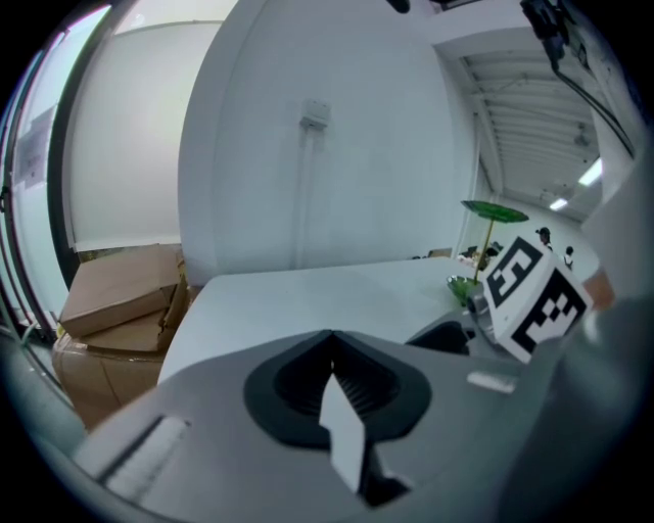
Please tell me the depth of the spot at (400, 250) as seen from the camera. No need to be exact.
Approx. 33 inches.
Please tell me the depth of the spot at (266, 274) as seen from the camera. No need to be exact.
Approx. 16 inches.
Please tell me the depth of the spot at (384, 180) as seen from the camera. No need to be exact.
Approx. 24 inches.
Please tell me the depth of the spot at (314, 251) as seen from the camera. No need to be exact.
Approx. 22 inches.
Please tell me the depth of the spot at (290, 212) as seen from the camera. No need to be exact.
Approx. 19 inches.
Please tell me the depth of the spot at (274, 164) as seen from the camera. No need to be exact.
Approx. 16 inches.
